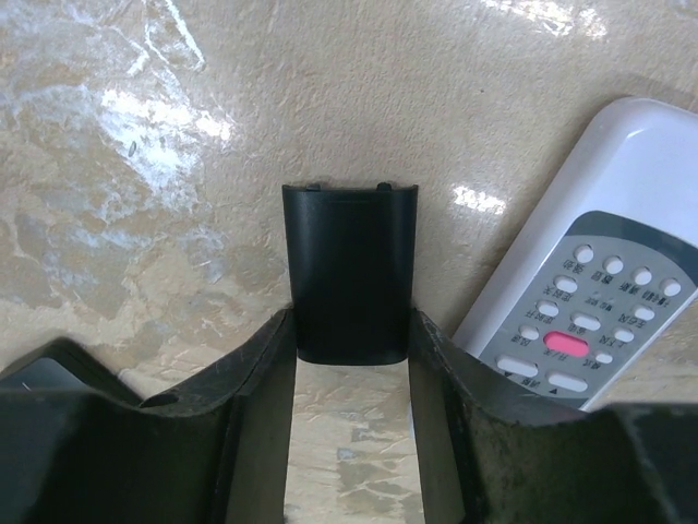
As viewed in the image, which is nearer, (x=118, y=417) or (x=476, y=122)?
(x=118, y=417)

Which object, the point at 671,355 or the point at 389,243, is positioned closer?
the point at 389,243

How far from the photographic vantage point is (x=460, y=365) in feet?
0.311

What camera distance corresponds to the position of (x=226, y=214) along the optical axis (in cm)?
13.2

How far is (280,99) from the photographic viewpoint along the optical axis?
113mm

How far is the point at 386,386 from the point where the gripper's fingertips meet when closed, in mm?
37

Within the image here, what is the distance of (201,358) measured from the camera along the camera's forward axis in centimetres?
16.4

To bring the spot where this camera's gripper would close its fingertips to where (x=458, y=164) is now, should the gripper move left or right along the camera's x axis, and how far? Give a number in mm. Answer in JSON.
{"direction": "right", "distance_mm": 30}

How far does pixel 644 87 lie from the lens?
109mm

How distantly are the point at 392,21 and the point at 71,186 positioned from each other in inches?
4.11

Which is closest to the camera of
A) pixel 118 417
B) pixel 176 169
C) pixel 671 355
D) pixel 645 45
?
pixel 118 417

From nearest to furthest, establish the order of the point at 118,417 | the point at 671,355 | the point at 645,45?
1. the point at 118,417
2. the point at 645,45
3. the point at 671,355

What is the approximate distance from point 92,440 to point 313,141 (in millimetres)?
96

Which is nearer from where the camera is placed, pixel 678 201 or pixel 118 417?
pixel 118 417

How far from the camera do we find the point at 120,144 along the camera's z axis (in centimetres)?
12.1

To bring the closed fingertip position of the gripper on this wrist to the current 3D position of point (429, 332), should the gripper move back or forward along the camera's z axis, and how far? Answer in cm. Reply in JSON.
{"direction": "back", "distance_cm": 3.1}

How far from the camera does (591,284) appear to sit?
0.121 metres

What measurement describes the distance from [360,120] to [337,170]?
0.61 inches

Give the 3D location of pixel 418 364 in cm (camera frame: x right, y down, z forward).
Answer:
(1.7, 2.6, 11.9)

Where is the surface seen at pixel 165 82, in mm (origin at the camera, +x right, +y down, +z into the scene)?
(-51, -49, 112)

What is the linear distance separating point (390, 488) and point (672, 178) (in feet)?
0.572

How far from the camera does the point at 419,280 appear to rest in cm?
14.2

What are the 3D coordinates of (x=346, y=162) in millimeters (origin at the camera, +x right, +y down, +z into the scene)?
(-3, -30, 122)

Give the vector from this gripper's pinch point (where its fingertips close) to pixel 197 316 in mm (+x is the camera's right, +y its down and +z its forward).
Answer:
(-56, -1, 4)

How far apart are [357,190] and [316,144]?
0.017 metres

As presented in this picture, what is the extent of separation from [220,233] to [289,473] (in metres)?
0.127

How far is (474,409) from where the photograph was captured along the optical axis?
6.5 centimetres
